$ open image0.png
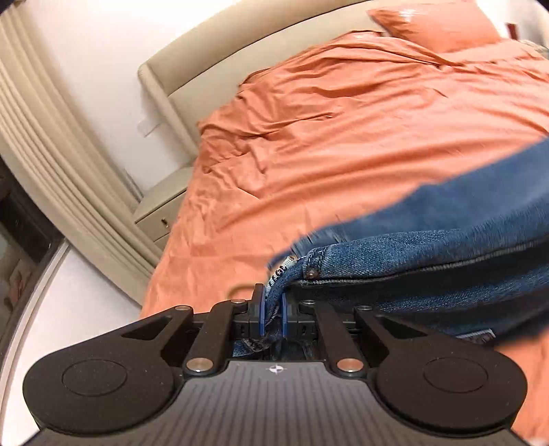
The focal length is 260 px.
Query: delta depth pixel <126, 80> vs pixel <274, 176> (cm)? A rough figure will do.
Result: Around 47 cm deeper.
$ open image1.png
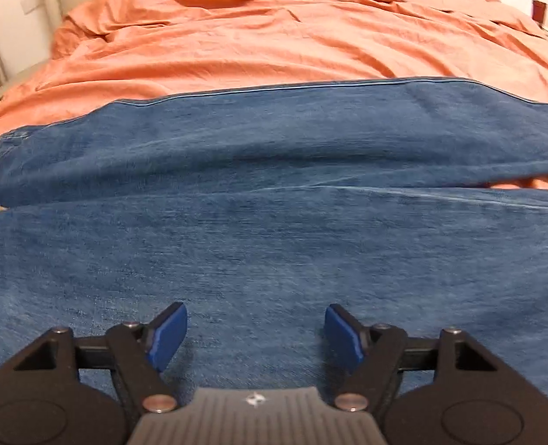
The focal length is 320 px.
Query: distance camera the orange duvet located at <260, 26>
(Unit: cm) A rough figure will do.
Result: Close to 57 cm.
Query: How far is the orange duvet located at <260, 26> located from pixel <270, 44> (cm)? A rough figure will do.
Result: It comes to 14 cm.
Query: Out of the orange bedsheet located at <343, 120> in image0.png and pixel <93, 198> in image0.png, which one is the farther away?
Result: Pixel <93, 198> in image0.png.
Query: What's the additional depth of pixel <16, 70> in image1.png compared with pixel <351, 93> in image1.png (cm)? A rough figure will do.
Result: It's 81 cm deeper.
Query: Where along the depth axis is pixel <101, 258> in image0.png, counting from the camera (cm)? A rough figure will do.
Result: Its depth is about 99 cm.
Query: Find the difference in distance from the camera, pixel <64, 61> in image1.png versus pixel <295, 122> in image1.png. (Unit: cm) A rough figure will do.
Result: 33 cm.
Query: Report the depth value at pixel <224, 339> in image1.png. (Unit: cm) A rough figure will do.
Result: That's 18 cm.
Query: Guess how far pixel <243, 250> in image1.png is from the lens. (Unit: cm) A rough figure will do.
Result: 21 cm.
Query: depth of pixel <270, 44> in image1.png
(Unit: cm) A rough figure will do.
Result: Roughly 48 cm.
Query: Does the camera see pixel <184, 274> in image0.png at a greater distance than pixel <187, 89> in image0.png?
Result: no
